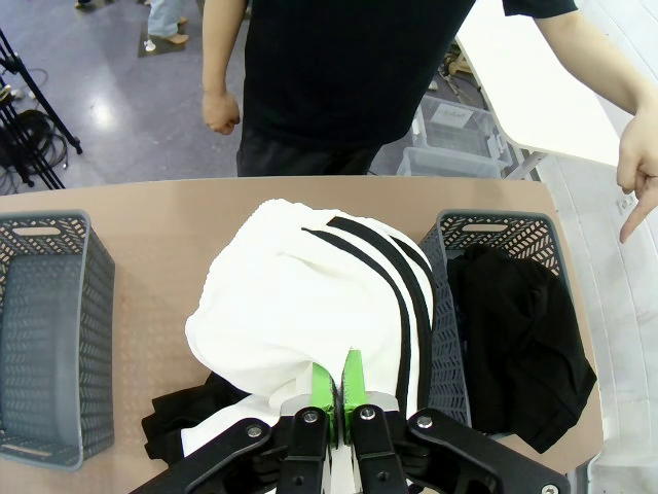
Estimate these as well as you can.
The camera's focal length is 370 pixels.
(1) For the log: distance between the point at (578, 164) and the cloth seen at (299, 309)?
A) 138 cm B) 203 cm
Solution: B
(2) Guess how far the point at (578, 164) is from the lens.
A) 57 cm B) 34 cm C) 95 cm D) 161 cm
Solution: D
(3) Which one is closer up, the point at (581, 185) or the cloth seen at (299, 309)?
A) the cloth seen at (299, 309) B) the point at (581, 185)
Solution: A
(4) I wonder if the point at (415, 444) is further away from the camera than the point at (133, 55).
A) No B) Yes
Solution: A
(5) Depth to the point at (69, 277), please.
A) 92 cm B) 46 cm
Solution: B
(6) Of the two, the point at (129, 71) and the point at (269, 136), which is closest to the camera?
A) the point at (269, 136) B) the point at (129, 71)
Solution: A
